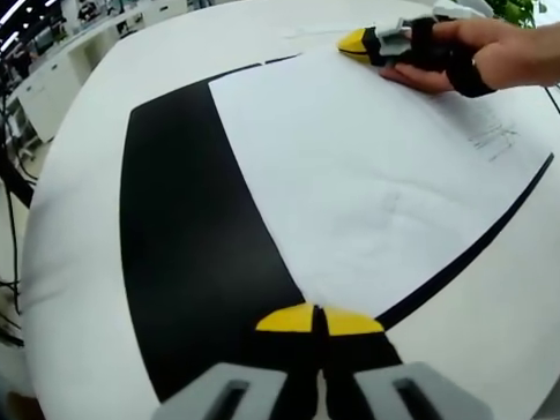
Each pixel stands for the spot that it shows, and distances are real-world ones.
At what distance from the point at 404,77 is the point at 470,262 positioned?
0.206 meters

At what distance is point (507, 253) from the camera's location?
122 millimetres

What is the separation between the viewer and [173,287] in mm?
139

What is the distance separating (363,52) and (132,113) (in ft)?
0.984

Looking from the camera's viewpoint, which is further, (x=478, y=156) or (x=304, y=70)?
(x=304, y=70)

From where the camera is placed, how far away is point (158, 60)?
0.351 m

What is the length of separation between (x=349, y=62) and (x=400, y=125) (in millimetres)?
134

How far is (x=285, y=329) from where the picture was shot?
0.302ft

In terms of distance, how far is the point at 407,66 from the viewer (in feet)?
0.659

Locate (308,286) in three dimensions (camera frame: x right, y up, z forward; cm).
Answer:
(1.5, -4.3, 13.1)

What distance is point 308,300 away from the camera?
12.7 cm

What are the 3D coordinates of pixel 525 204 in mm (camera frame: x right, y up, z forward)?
(227, 0, 139)

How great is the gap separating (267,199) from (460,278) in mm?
141

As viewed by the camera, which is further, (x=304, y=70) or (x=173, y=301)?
(x=304, y=70)

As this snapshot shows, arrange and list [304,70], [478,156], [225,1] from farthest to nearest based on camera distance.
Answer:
[225,1], [304,70], [478,156]

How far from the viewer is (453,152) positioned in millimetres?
168

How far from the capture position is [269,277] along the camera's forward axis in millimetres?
138

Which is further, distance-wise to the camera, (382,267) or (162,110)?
(162,110)

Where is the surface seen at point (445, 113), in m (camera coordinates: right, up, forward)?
(0.170, 0.101, 0.197)

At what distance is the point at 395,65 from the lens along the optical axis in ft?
0.695

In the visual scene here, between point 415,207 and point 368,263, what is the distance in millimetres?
54

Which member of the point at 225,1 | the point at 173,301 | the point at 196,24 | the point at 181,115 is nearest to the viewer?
the point at 173,301

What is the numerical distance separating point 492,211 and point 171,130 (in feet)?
0.968
